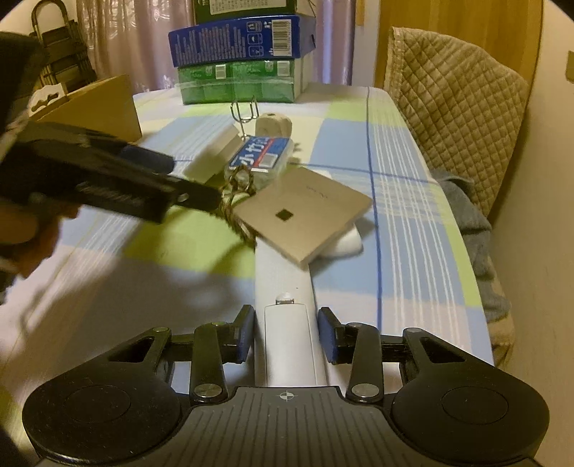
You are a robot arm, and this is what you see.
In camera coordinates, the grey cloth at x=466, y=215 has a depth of 53.1 cm.
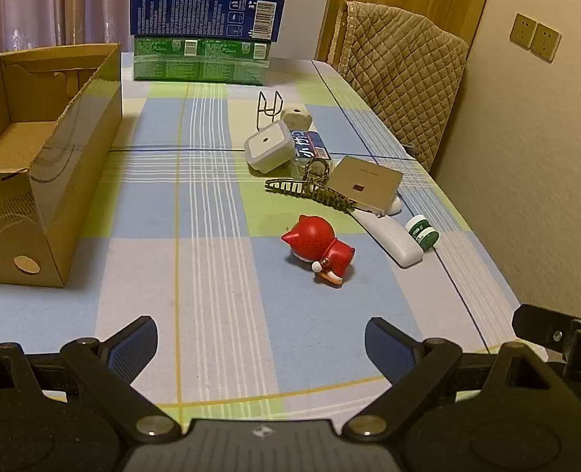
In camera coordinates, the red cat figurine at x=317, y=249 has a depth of 34.3 cm.
